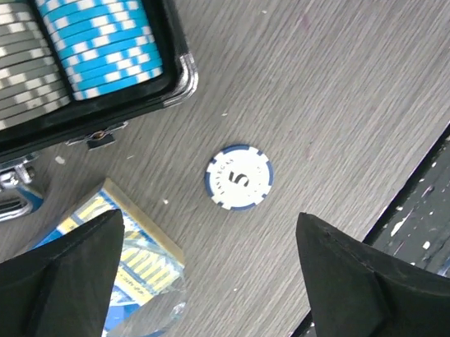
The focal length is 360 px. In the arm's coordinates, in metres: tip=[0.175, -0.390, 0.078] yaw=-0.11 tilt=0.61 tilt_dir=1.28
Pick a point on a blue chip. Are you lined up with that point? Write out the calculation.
Blue chip: pixel (239, 168)
Going straight down, the gripper lands at: (195, 177)
Error right in the picture ~ 0.026 m
Error up in the picture ~ 0.006 m
Picture right, in the arm's axes = (cos(yaw), sin(yaw)) = (cos(-0.11), sin(-0.11)) = (0.994, -0.110)
Picture up, in the arm's axes = (-sin(yaw), cos(yaw)) = (0.110, 0.994)
Move = error right * picture right + error up * picture up = 0.026 * (0.994, -0.110) + 0.006 * (0.110, 0.994) = (0.027, 0.003) m
Goal = tip + move = (0.175, -0.390) + (0.027, 0.003) = (0.202, -0.387) m
Length of the move = sqrt(0.027**2 + 0.003**2) = 0.027 m
Lined up (within 0.02 m)? 0.027 >= 0.02, so no
